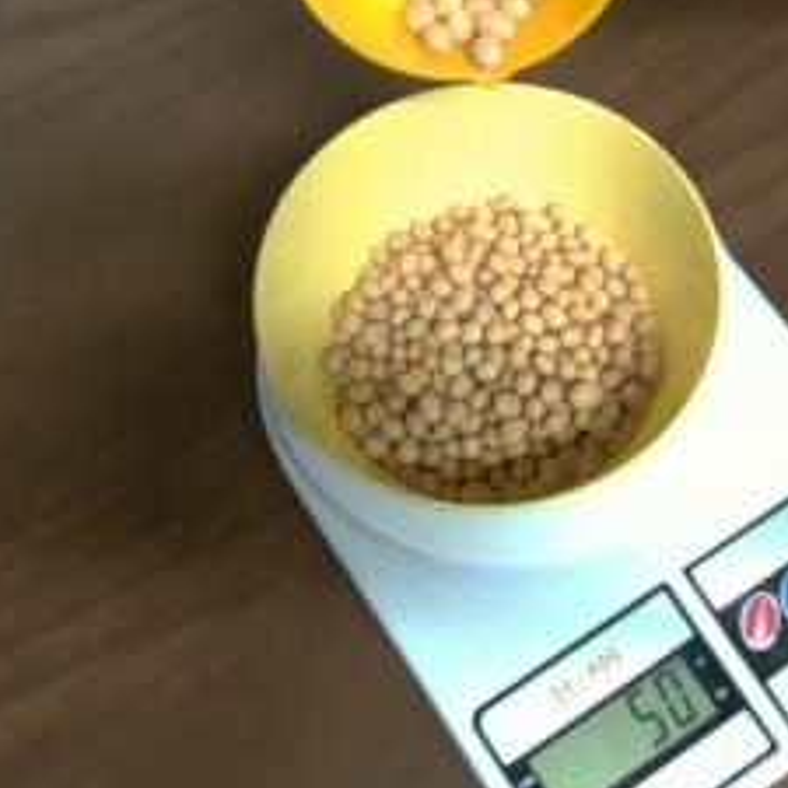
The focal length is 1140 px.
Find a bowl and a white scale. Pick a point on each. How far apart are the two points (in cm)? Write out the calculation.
Bowl: at (467, 145), depth ≈ 32.3 cm
White scale: at (646, 674), depth ≈ 32.0 cm
Gap in the image plane ≈ 15.7 cm
Depth gap = 32.3 - 32.0 = 0.3 cm
Distance = √(gap in the image plane² + depth gap²) = √(15.7² + 0.3²) = 15.7 cm
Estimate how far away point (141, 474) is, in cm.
36.4
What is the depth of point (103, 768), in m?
0.334
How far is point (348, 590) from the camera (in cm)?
35.0
